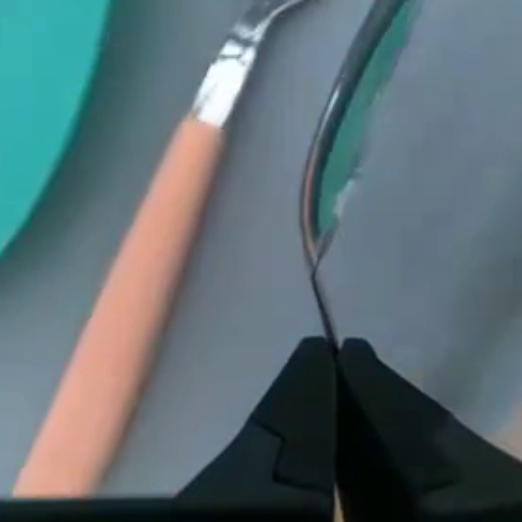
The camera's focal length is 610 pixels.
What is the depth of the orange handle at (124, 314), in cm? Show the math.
Real size: about 1.8 cm
Edge pixels: (96, 302), (159, 330)
Size in pixels = sqrt((159 - 96)^2 + (330 - 302)^2) = 69 px
Depth = focal length * real size / size in pixels = 610 * 1.8 / 69 = 15.9 cm
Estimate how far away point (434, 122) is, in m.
0.135
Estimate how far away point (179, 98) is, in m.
0.150
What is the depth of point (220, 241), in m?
0.153
